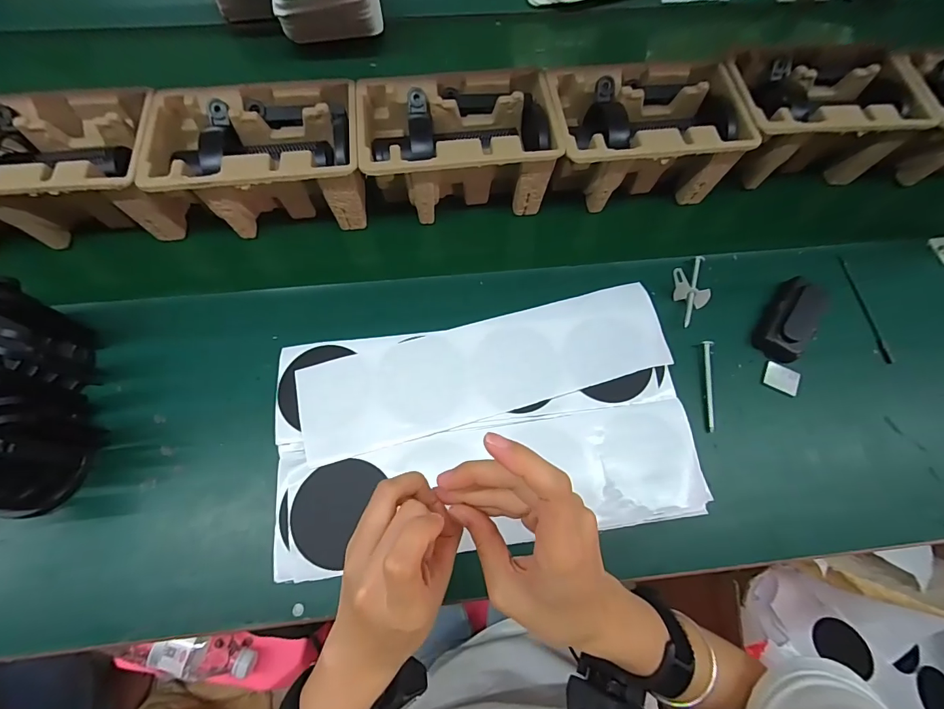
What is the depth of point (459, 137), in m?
0.471
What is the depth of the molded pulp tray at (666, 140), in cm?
53.3
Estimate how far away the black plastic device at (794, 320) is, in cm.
48.1
